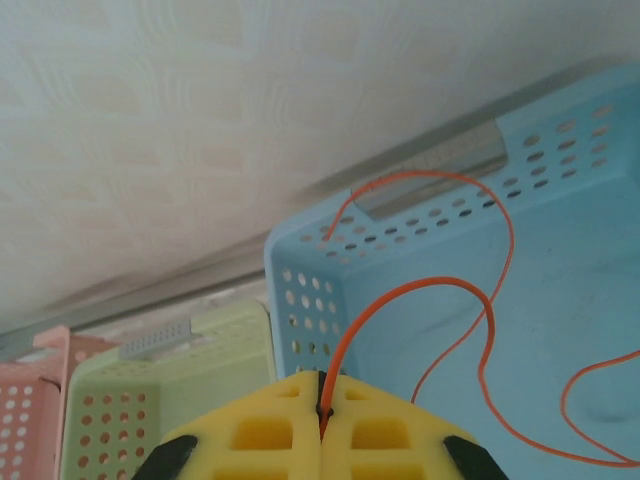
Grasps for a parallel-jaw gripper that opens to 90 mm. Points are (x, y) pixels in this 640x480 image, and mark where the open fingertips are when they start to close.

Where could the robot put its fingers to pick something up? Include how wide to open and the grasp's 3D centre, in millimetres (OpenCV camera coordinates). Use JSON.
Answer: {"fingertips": [[468, 242], [475, 354]], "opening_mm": 60, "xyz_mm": [82, 29, 212]}

